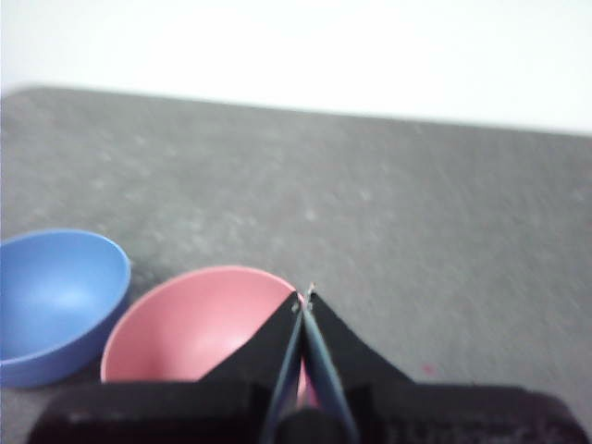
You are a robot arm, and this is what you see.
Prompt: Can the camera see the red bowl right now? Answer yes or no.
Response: yes

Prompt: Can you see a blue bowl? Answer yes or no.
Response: yes

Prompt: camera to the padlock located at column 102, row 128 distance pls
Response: I can't spot any padlock.

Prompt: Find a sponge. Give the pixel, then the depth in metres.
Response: I don't see any sponge in this image.

